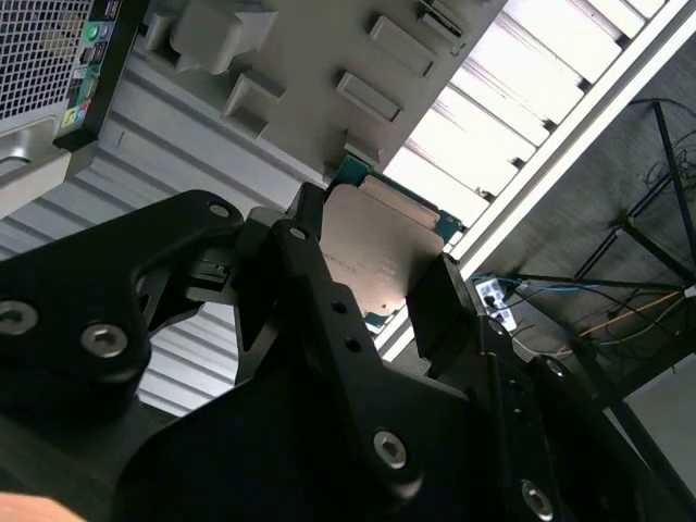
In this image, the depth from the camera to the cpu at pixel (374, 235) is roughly 5.6 inches.
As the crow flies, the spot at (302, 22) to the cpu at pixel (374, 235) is 10.3 inches.
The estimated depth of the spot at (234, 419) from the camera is 2.5 inches.
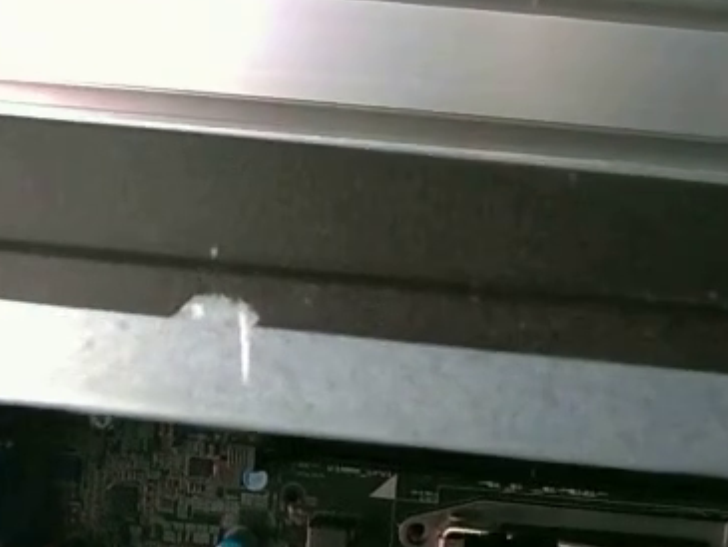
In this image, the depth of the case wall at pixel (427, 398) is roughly 2.0 inches.
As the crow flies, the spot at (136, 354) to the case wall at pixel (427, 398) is 0.8 inches.
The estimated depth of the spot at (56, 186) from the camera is 2.1 inches.
